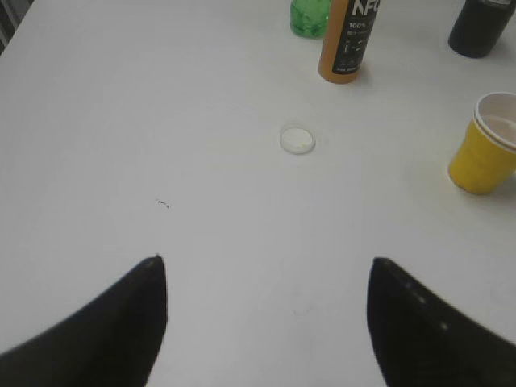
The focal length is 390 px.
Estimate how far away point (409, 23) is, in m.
0.594
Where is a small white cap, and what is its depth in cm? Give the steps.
Pixel: (297, 139)
Endpoints: (280, 140), (315, 140)
Apparent size = 315 - 280 = 35 px
Physical size ~ 4.0 cm
Depth = focal length * physical size / apparent size = 390 * 4.0 / 35 = 44.6 cm
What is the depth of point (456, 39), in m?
0.542
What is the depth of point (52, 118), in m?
0.429
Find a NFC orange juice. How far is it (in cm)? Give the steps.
Pixel: (347, 44)
Endpoints: (325, 35), (367, 43)
Apparent size = sqrt((367 - 325)**2 + (43 - 35)**2) = 43 px
Physical size ~ 4.9 cm
Depth = focal length * physical size / apparent size = 390 * 4.9 / 43 = 44.4 cm
